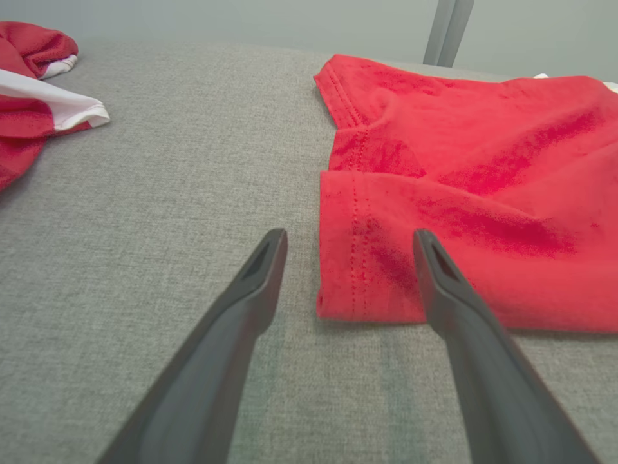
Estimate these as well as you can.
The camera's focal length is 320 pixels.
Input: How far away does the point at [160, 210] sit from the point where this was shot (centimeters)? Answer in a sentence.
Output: Measured from the camera, the point at [160, 210] is 16.2 centimeters away.
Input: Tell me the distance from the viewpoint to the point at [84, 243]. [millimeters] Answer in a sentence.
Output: From the viewpoint of this photo, the point at [84, 243] is 149 millimeters away.
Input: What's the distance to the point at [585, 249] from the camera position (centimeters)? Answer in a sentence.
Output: Looking through the camera, the point at [585, 249] is about 14.3 centimeters away.
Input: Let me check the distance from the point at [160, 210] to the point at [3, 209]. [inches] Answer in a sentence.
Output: The straight-line distance between the point at [160, 210] and the point at [3, 209] is 3.0 inches.
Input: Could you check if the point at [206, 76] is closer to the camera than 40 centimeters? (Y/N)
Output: Y.
